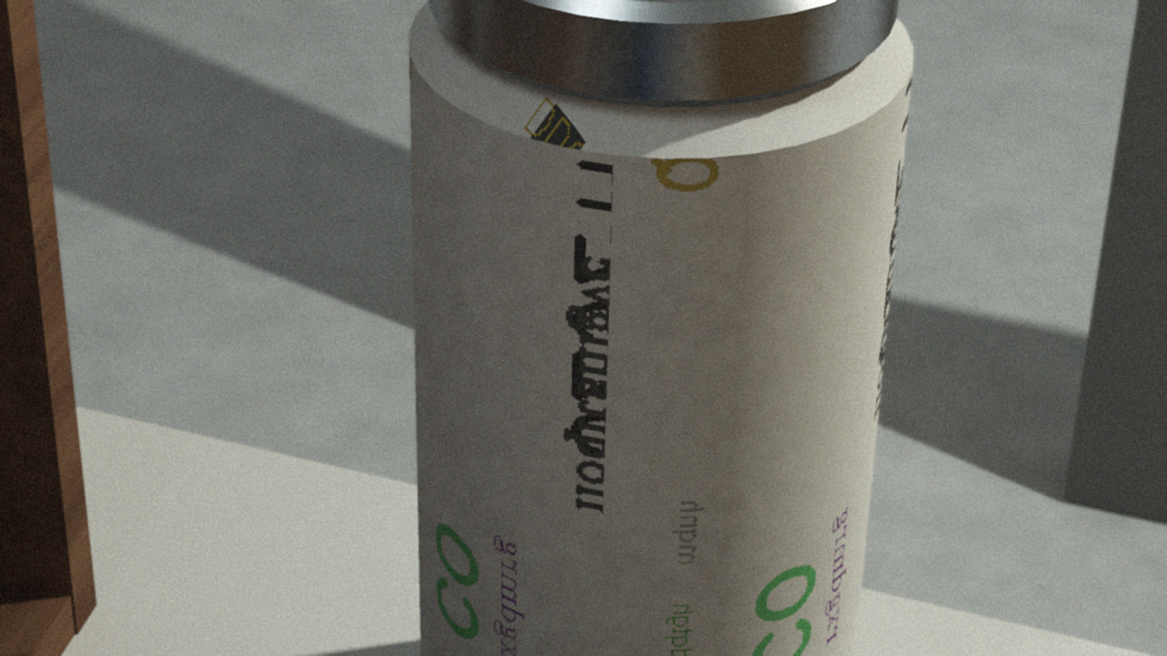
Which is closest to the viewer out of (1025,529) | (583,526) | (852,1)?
(852,1)

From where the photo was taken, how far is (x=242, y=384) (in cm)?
191.3

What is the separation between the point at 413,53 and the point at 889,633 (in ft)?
0.528

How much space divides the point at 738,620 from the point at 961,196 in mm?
1850

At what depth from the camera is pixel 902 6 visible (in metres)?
2.523

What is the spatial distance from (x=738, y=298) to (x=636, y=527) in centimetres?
4.0

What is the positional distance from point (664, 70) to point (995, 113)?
6.704ft

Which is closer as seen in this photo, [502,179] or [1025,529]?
[502,179]

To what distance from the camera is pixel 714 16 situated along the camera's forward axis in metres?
0.321

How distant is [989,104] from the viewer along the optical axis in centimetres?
234.2

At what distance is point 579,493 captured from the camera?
0.358m

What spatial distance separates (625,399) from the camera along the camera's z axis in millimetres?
348

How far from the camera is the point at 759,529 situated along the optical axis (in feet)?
1.194

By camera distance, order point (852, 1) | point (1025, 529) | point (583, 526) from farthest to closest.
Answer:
1. point (1025, 529)
2. point (583, 526)
3. point (852, 1)

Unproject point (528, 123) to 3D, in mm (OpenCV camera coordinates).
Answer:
(-7, -27, 332)

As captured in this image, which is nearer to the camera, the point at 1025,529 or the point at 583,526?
the point at 583,526

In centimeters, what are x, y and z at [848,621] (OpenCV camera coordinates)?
(4.2, 4.6, 39.5)

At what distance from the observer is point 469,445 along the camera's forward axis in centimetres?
36.6

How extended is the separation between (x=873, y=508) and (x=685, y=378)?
1.464 m

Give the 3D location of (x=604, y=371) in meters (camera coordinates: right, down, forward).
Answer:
(0.003, 0.006, 0.346)

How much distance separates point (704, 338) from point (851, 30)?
0.152ft

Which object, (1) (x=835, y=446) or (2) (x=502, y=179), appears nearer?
(2) (x=502, y=179)

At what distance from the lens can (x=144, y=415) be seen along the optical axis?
1.875 meters
